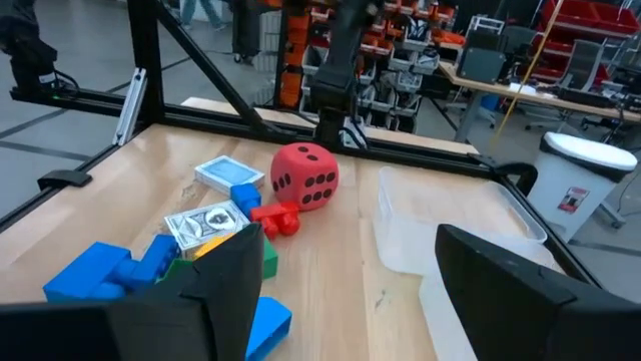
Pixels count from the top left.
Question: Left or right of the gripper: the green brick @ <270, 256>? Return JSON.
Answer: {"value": "left"}

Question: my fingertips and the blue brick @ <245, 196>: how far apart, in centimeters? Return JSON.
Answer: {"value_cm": 35.9}

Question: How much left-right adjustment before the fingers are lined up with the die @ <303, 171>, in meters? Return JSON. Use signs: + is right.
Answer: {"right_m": -0.037}

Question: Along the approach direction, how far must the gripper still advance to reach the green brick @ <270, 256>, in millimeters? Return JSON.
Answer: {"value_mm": 214}

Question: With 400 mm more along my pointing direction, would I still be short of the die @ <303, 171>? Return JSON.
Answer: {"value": false}

